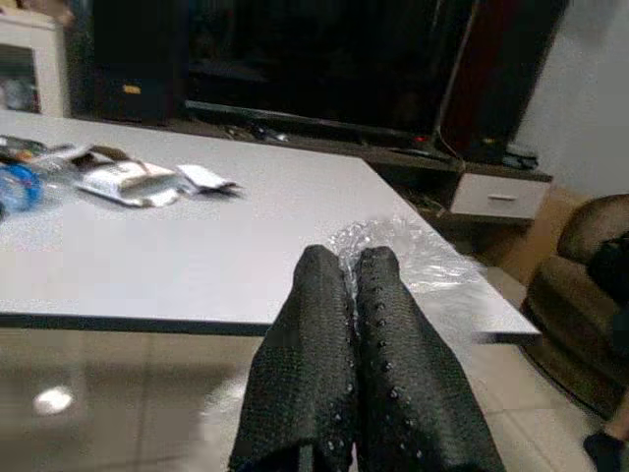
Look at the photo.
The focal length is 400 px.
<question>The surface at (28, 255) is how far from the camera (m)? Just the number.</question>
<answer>0.380</answer>
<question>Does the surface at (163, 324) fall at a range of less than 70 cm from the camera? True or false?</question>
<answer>True.</answer>
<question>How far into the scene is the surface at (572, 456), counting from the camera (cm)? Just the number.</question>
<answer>106.9</answer>
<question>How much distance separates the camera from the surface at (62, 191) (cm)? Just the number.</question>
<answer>52.1</answer>
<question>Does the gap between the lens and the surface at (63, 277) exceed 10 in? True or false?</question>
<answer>True.</answer>
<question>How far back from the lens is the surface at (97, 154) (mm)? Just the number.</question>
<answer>607</answer>
